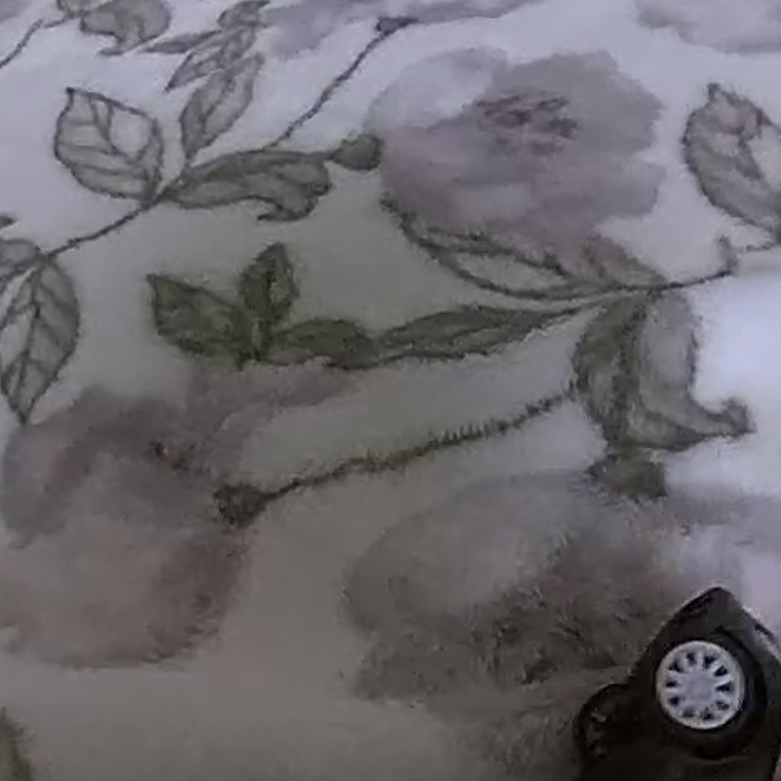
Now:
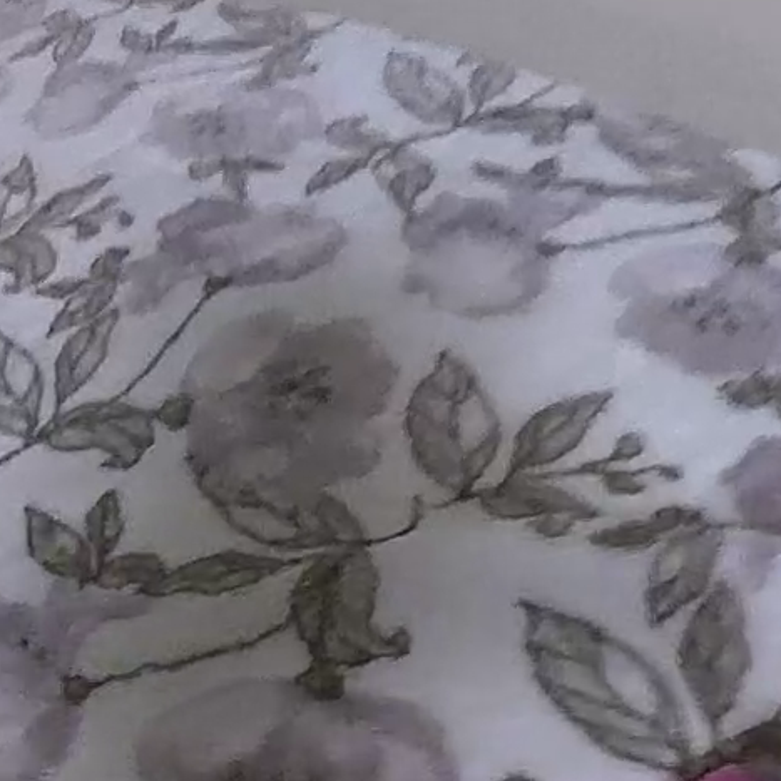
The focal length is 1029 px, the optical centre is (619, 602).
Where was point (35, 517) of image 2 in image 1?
[164, 287]
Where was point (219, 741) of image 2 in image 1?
[480, 565]
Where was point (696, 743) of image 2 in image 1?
out of view
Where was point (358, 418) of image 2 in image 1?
[620, 153]
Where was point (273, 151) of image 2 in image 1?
out of view
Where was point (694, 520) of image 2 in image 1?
out of view
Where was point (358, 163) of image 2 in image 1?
out of view
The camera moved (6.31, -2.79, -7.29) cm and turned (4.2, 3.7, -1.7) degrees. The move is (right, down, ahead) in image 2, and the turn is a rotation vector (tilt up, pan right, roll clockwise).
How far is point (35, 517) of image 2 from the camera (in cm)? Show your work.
Match in image 1: (164, 287)
Lens distortion: too large to triangulate
Depth by eye ~ 25.2 cm
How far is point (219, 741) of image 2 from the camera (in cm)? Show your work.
Match in image 1: (480, 565)
Lens distortion: too large to triangulate
Depth by eye ~ 22.8 cm
